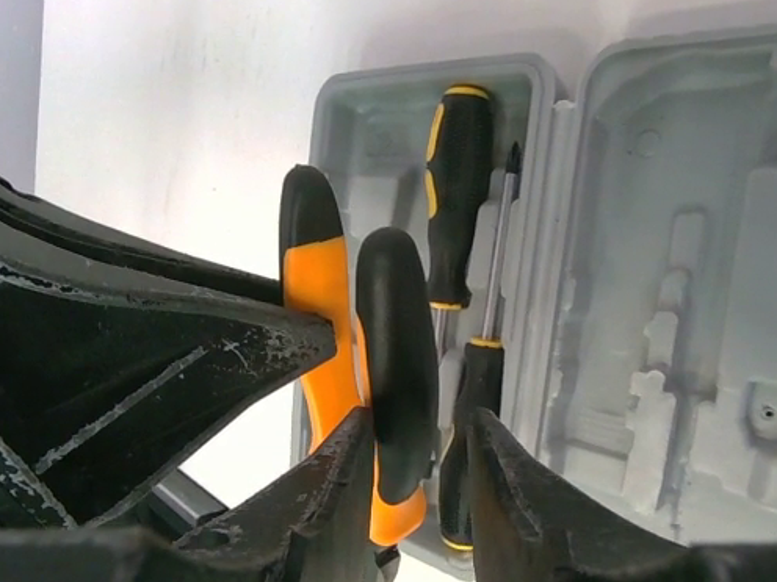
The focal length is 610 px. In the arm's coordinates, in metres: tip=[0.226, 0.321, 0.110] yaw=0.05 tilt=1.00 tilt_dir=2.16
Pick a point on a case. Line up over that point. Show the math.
Case: at (713, 334)
Going straight down, the gripper lands at: (420, 417)
Offset right in the picture ≈ 0.045 m
Offset up in the picture ≈ 0.018 m
Picture right, in the arm's axes = (cos(yaw), sin(yaw)) = (cos(0.05), sin(0.05)) = (0.999, 0.050)
Picture up, in the arm's axes = (-sin(yaw), cos(yaw)) = (-0.050, 0.999)
Move = offset right × picture right + offset up × picture up = 0.045 × (0.999, 0.050) + 0.018 × (-0.050, 0.999) = (0.044, 0.020) m
Target = tip + move = (0.226, 0.321) + (0.044, 0.020) = (0.270, 0.341) m
Length of the move = √(0.044² + 0.020²) = 0.048 m
Lined up before the move (within 0.02 m)? 0.048 ≥ 0.02, so no
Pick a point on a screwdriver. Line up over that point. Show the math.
Screwdriver: at (459, 149)
Going straight down, the gripper lands at: (420, 417)
Offset right in the picture ≈ -0.043 m (measured parallel to the ground, though from here the point appears right of the landing spot)
Offset up in the picture ≈ 0.083 m
Picture right, in the arm's axes = (cos(yaw), sin(yaw)) = (cos(0.05), sin(0.05)) = (0.999, 0.050)
Picture up, in the arm's axes = (-sin(yaw), cos(yaw)) = (-0.050, 0.999)
Move = offset right × picture right + offset up × picture up = -0.043 × (0.999, 0.050) + 0.083 × (-0.050, 0.999) = (-0.047, 0.081) m
Target = tip + move = (0.226, 0.321) + (-0.047, 0.081) = (0.179, 0.402) m
Length of the move = √((-0.047)² + 0.081²) = 0.094 m
Lined up before the move (within 0.02 m)? 0.094 ≥ 0.02, so no
